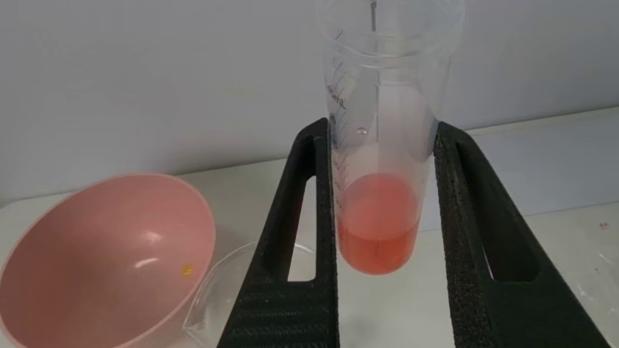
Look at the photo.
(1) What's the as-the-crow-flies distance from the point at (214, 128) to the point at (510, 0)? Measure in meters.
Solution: 0.286 m
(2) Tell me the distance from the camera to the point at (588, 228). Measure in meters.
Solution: 0.384 m
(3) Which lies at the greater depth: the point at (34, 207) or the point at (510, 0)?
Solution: the point at (34, 207)
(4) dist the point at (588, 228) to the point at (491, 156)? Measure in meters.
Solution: 0.107 m
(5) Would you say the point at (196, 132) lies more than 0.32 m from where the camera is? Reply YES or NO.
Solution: YES
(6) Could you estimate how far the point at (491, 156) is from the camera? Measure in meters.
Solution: 0.448 m
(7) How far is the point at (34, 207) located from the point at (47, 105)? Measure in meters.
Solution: 0.126 m
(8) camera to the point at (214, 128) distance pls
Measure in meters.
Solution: 0.452 m
